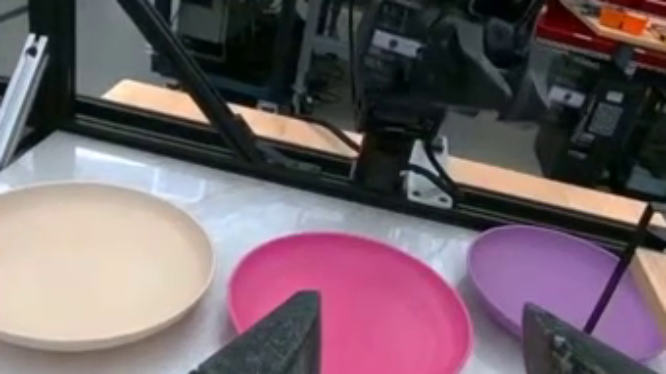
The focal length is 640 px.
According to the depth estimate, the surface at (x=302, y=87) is 2.698 m from the camera.
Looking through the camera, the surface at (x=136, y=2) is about 0.605 m away.
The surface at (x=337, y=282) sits 0.533 m from the camera.
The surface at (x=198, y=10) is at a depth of 2.490 m.
